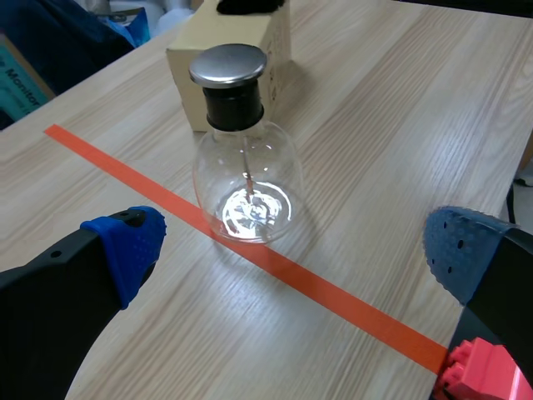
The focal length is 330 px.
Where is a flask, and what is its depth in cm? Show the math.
Position in the image: (246, 168)
Edge pixels: (242, 44), (250, 242)
Size in the image = sqrt((250 - 242)^2 + (242 - 44)^2) = 198 px
True size ≈ 15.4 cm
Depth = focal length * true size / size in the image = 330 * 15.4 / 198 = 25.7 cm
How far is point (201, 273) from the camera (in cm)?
28.2
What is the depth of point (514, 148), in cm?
32.6
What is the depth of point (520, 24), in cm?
45.9
